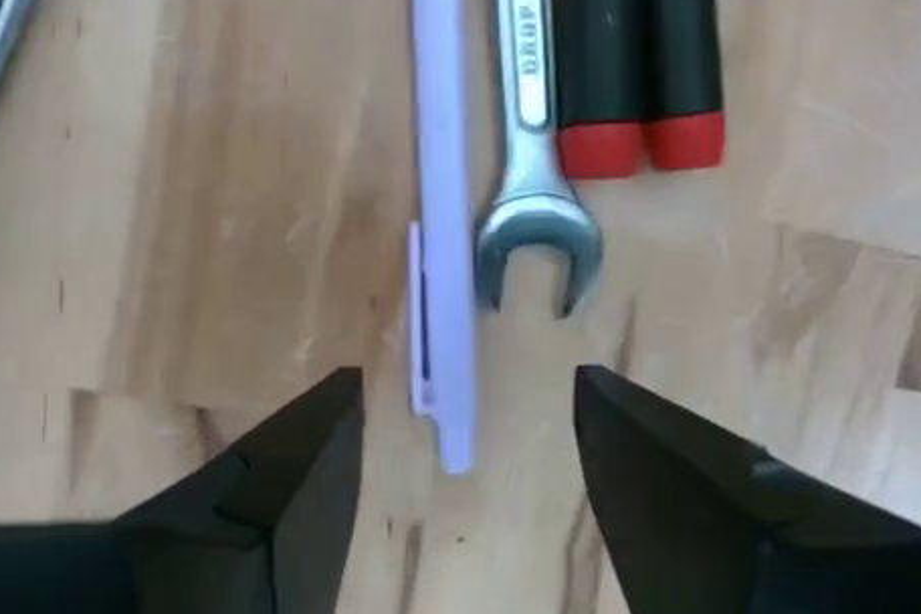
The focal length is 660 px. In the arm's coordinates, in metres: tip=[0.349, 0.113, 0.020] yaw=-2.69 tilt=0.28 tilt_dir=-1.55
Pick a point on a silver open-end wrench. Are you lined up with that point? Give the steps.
Silver open-end wrench: at (524, 132)
Spot straight below the gripper: (449, 358)
Offset right in the image ≈ 0.012 m
Offset up in the image ≈ 0.044 m
Image right, in the arm's axes = (cos(yaw), sin(yaw)) = (cos(-2.69), sin(-2.69)) = (-0.900, -0.436)
Image up, in the arm's axes = (-sin(yaw), cos(yaw)) = (0.436, -0.900)
Move = offset right × image right + offset up × image up = 0.012 × (-0.900, -0.436) + 0.044 × (0.436, -0.900) = (0.008, -0.045) m
Goal = tip + move = (0.349, 0.113) + (0.008, -0.045) = (0.357, 0.068) m
Distance to move = √(0.008² + (-0.045)²) = 0.046 m
Lined up (within 0.02 m)? 0.046 ≥ 0.02, so no
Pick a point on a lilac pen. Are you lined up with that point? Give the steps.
Lilac pen: at (439, 213)
Spot straight below the gripper: (449, 358)
Offset right in the image ≈ -0.003 m
Offset up in the image ≈ 0.029 m
Image right, in the arm's axes = (cos(yaw), sin(yaw)) = (cos(-2.69), sin(-2.69)) = (-0.900, -0.436)
Image up, in the arm's axes = (-sin(yaw), cos(yaw)) = (0.436, -0.900)
Move = offset right × image right + offset up × image up = -0.003 × (-0.900, -0.436) + 0.029 × (0.436, -0.900) = (0.015, -0.025) m
Goal = tip + move = (0.349, 0.113) + (0.015, -0.025) = (0.364, 0.088) m
Distance to move = √(0.015² + (-0.025)²) = 0.029 m
Lined up (within 0.02 m)? 0.029 ≥ 0.02, so no
